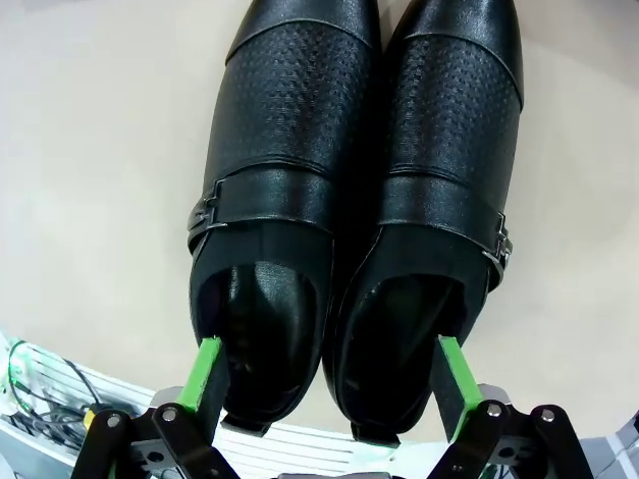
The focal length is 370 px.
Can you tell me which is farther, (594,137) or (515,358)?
(515,358)

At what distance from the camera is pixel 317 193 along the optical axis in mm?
141

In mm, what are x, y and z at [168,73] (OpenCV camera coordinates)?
(-95, -105, 204)

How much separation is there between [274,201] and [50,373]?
0.657 metres

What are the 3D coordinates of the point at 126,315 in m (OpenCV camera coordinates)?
(-0.159, 0.062, 0.272)

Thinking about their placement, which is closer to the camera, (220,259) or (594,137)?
(220,259)

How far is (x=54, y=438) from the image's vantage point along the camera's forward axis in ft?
1.793

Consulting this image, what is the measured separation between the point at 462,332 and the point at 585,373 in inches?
8.71

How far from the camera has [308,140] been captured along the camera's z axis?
0.472 ft

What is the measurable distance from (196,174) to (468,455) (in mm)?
212

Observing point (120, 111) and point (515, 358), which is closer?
point (120, 111)

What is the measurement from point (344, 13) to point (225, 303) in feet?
0.462

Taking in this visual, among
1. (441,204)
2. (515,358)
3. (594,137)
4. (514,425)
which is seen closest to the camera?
(514,425)

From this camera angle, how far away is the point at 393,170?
5.76 inches

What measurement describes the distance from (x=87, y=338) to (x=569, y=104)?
42.8cm

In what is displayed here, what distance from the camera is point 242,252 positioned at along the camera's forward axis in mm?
143

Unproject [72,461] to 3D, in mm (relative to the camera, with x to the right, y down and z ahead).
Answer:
(-502, 447, 530)

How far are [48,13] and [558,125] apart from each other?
1.226 feet

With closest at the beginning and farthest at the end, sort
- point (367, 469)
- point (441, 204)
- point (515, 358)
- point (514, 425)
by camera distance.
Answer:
point (514, 425) → point (441, 204) → point (515, 358) → point (367, 469)

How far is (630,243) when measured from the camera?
21.3 centimetres

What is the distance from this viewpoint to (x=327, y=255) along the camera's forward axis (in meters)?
0.142

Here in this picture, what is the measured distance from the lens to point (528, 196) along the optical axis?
8.34 inches

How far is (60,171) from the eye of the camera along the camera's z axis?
23.3 centimetres
